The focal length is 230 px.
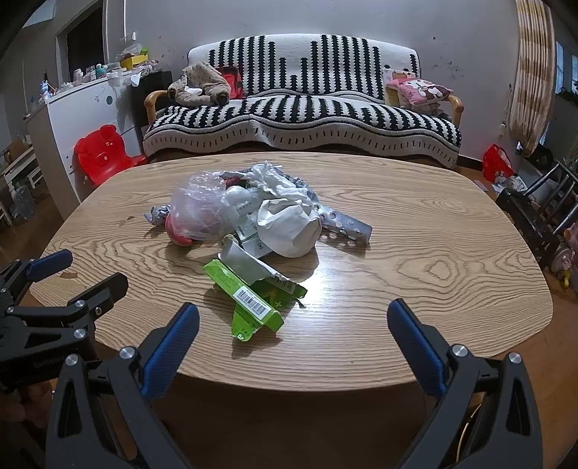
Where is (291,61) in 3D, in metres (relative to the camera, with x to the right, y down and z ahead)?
(0.007, -1.092, 1.144)

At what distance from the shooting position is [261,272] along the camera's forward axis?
9.65 inches

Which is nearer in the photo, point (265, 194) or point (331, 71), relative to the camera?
point (265, 194)

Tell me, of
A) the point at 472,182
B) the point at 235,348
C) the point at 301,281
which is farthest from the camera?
the point at 472,182

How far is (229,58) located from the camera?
1.141 meters

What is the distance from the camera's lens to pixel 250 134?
934 millimetres

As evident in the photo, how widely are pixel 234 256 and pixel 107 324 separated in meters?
0.212

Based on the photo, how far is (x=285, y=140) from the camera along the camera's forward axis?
37.21 inches

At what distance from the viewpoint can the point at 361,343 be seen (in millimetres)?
216

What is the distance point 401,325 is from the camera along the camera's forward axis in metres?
0.092

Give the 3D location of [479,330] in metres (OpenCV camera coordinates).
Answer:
(0.247, 0.123, 0.200)

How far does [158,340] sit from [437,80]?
199.2 centimetres

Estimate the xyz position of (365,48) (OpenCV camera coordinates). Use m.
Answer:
(0.481, -1.198, 1.051)

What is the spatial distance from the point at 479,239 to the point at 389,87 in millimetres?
1232

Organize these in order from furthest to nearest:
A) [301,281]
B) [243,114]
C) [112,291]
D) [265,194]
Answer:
[243,114] → [265,194] → [301,281] → [112,291]

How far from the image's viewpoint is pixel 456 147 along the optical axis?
2.835ft

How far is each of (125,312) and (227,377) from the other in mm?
172

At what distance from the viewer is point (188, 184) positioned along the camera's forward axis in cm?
29.1

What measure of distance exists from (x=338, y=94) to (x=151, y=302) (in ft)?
4.613

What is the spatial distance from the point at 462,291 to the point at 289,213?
26.7cm

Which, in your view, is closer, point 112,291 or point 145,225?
point 112,291

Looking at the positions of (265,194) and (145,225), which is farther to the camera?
(145,225)

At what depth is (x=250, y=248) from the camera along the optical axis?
0.297 m
